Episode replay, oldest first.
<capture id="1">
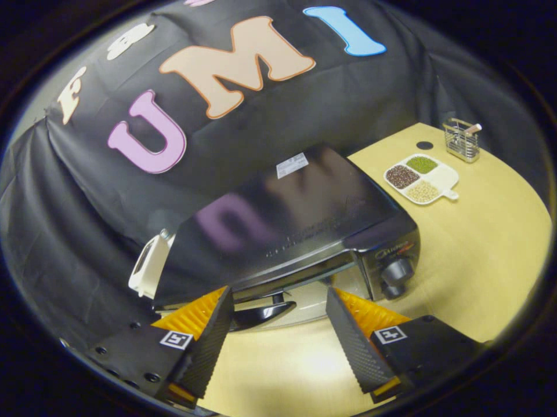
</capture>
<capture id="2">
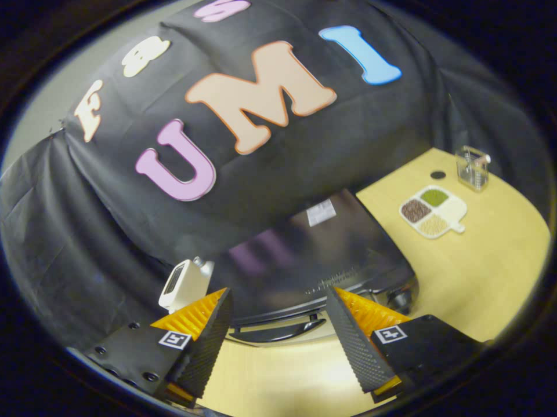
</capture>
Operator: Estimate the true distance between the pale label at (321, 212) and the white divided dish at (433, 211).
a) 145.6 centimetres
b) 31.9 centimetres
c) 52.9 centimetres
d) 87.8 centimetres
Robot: b) 31.9 centimetres
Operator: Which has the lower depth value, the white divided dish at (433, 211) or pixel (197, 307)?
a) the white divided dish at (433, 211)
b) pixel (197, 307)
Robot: b) pixel (197, 307)
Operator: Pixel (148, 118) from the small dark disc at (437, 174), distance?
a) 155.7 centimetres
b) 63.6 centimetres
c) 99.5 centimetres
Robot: c) 99.5 centimetres
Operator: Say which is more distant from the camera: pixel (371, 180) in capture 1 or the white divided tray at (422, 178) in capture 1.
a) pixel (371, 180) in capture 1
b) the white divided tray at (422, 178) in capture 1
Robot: b) the white divided tray at (422, 178) in capture 1
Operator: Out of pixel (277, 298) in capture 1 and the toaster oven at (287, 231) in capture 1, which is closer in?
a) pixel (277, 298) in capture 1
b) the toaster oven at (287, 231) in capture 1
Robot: a) pixel (277, 298) in capture 1
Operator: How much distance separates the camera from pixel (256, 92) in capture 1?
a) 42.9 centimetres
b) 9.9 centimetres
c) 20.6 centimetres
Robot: a) 42.9 centimetres
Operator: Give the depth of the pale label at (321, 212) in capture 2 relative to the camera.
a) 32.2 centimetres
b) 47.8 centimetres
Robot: a) 32.2 centimetres
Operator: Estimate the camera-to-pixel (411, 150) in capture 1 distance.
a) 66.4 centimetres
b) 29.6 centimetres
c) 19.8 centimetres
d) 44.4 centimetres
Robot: d) 44.4 centimetres
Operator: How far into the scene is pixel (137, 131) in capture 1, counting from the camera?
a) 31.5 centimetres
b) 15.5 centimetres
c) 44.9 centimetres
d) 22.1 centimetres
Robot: c) 44.9 centimetres
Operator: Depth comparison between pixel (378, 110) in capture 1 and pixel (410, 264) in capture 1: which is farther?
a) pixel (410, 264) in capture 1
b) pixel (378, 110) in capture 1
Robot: b) pixel (378, 110) in capture 1
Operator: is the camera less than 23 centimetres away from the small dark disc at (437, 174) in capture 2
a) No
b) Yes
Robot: a) No
